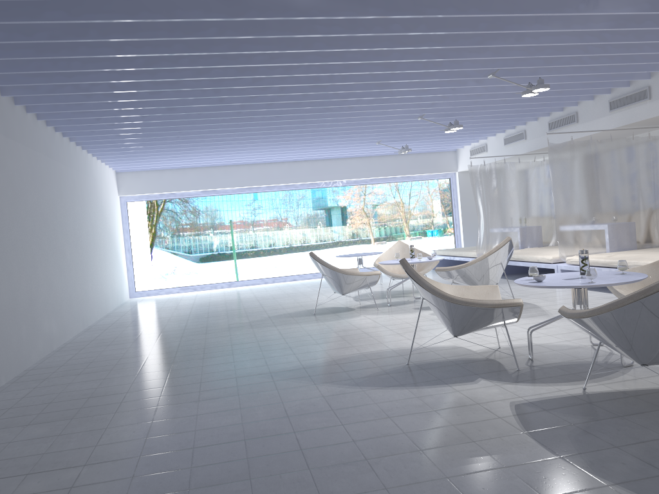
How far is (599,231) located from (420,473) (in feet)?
20.0

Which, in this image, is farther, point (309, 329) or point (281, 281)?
point (281, 281)

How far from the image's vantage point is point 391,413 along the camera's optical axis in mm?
3045

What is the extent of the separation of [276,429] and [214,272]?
1044cm

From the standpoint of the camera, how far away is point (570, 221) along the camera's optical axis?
7.32 metres

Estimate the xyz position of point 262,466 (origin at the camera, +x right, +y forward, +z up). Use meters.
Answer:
(-0.29, 2.50, -0.96)

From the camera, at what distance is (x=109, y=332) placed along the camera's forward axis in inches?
270

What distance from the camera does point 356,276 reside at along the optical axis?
6597mm

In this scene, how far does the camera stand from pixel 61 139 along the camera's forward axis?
7089 millimetres

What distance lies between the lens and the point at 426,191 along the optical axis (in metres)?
14.1

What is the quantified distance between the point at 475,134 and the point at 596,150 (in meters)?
2.99

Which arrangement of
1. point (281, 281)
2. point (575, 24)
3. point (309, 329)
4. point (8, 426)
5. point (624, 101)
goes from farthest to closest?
point (281, 281), point (624, 101), point (309, 329), point (575, 24), point (8, 426)

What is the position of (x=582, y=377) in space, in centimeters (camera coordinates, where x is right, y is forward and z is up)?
(150, 339, -77)

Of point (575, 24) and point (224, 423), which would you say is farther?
point (575, 24)

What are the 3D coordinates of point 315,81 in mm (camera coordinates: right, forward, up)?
(-144, 5659, 1643)

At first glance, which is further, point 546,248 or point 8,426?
point 546,248

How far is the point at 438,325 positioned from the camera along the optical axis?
547 centimetres

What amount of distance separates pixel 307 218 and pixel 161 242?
3380 mm

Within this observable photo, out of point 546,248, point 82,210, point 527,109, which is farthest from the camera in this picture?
point 546,248

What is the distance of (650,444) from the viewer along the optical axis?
2.37 meters

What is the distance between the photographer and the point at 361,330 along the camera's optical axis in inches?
217

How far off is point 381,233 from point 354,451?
11429mm

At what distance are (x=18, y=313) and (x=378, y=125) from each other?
17.5 feet
